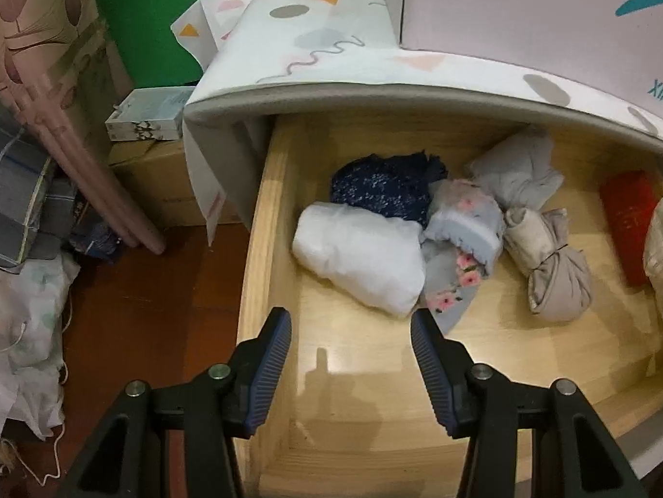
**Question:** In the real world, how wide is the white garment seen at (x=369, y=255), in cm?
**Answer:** approx. 6.0 cm

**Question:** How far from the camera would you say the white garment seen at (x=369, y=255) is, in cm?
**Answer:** approx. 19.8 cm

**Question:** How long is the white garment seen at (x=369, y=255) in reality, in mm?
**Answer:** approx. 93 mm

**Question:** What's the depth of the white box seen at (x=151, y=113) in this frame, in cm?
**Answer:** approx. 45.4 cm

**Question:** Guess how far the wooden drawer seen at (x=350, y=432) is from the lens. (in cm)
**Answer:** approx. 18.2 cm

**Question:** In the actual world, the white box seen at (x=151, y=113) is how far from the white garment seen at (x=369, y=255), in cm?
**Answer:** approx. 54.0 cm

